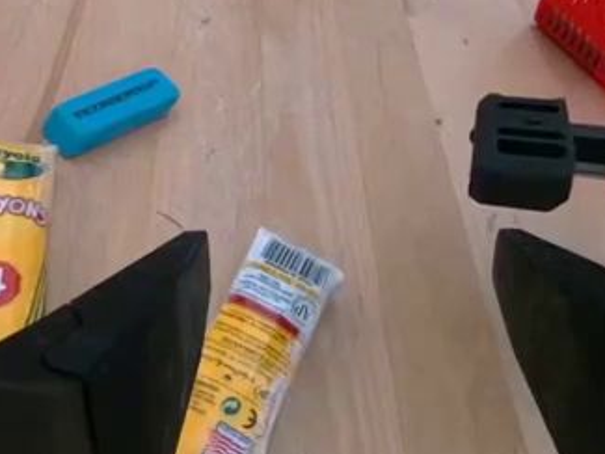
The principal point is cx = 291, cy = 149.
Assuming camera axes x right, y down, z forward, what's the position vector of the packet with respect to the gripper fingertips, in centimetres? [-2.4, 4.3, 8.4]
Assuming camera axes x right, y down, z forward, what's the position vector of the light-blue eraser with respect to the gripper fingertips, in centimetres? [-8.8, -3.7, 14.5]
